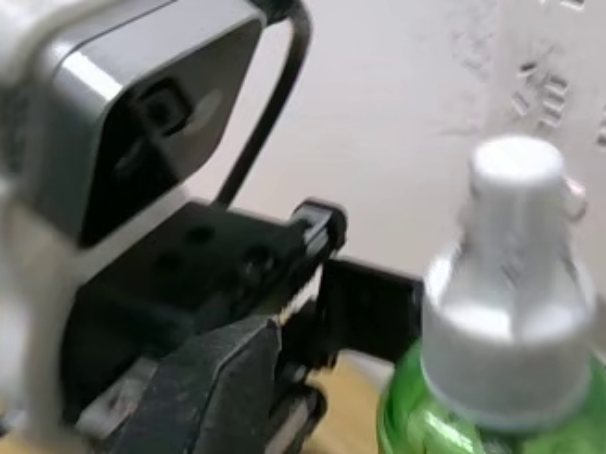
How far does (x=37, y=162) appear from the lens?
12.1 cm

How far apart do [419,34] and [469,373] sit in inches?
9.87

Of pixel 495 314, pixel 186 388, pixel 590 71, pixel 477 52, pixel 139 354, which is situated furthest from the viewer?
pixel 477 52

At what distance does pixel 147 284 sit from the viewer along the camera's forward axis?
0.15 meters

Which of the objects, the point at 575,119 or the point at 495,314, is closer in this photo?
the point at 495,314

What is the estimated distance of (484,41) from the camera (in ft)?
0.98

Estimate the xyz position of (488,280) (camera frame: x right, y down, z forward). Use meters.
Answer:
(0.028, 0.008, 0.106)

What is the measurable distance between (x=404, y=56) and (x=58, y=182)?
0.25 meters

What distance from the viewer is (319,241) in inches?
6.81

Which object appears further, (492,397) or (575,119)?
(575,119)

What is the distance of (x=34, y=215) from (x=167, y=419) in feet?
0.22

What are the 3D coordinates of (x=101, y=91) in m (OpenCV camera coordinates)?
(-0.028, -0.019, 0.108)

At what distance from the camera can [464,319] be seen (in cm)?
10.8

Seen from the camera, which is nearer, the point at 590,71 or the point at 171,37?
the point at 171,37

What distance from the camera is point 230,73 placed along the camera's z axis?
0.14 metres

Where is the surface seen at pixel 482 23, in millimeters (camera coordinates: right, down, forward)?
(75, -85, 298)

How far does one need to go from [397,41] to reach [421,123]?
0.04 metres

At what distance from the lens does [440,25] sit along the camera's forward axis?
320 millimetres

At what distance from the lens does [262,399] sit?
0.311ft

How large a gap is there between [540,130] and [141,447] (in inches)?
8.76

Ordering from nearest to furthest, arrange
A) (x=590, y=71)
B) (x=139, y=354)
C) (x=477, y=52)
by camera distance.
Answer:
(x=139, y=354)
(x=590, y=71)
(x=477, y=52)

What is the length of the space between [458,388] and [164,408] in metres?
0.05

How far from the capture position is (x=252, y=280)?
152mm
